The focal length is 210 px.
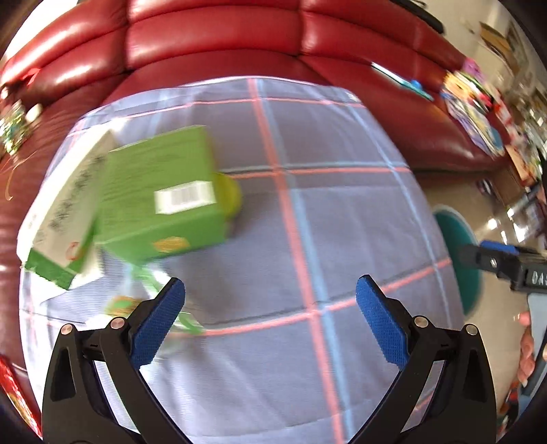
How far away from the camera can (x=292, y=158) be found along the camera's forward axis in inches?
9.60

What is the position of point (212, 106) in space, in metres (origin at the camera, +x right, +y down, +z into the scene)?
(-0.089, -0.176, 0.282)

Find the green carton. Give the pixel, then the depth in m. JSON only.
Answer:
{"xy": [160, 201], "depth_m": 0.128}

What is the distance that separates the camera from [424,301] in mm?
177

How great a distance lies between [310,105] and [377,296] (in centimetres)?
32.2

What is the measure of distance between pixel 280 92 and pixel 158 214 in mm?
309

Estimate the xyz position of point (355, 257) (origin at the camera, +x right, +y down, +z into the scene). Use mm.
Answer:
(84, 37, 194)

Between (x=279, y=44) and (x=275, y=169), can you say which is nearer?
(x=275, y=169)

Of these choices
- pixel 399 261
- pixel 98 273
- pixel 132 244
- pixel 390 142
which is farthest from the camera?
pixel 390 142

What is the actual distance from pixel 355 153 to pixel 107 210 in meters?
0.292

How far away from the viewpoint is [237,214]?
20.0cm

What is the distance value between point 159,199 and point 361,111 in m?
0.367

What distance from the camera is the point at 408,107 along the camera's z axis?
1.772 ft

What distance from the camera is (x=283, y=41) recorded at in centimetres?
60.6

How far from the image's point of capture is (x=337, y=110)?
315 mm

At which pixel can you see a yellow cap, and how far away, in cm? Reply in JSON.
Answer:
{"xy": [230, 196], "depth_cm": 19.2}

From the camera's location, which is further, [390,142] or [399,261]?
[390,142]

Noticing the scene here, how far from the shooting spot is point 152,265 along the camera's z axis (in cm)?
15.4

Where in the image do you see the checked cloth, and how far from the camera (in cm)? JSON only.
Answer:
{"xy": [307, 239], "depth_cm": 19.7}

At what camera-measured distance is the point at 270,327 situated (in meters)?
0.156
